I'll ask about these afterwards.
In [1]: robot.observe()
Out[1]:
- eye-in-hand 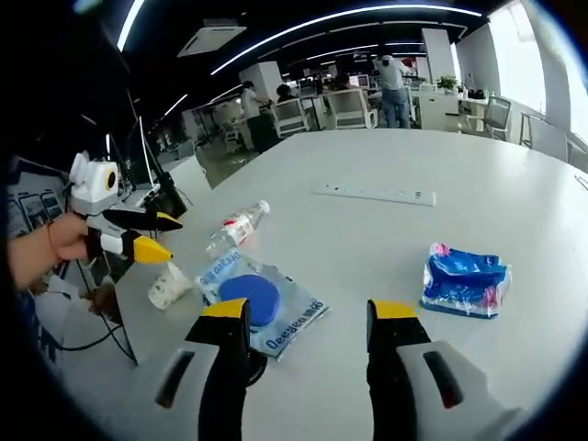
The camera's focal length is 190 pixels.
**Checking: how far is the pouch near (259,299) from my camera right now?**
Approx. 0.245 m

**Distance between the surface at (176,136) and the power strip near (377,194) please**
Approx. 5.732 m

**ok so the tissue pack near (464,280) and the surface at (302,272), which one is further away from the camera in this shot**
The surface at (302,272)

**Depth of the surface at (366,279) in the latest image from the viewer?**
Approx. 0.256 m

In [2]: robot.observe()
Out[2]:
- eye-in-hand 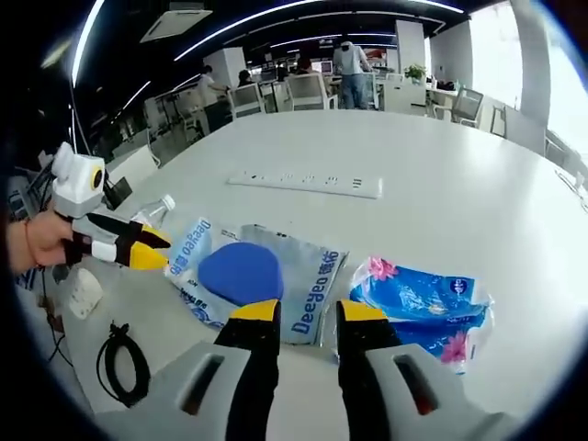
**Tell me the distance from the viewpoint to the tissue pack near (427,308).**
Approx. 0.128 m

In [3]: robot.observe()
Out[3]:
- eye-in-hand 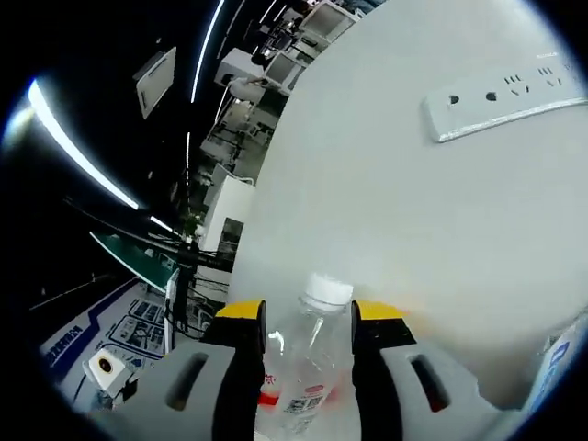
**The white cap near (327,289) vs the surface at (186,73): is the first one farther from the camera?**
No

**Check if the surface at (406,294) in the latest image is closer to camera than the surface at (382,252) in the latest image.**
Yes

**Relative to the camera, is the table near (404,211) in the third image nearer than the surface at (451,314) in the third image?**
No

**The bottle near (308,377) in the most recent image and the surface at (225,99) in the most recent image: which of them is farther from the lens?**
The surface at (225,99) in the most recent image

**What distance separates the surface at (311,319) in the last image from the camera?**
Approx. 0.155 m

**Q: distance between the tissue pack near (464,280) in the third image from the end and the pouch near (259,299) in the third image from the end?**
Approx. 0.280 m

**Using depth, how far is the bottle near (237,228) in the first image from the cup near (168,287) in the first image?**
Approx. 0.183 m

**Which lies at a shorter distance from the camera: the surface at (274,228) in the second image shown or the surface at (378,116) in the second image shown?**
The surface at (274,228) in the second image shown

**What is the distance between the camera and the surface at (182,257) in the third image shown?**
Approx. 0.474 m

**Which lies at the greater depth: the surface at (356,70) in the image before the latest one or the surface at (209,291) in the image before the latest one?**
The surface at (356,70) in the image before the latest one

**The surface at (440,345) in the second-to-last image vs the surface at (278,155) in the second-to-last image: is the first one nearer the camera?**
Yes

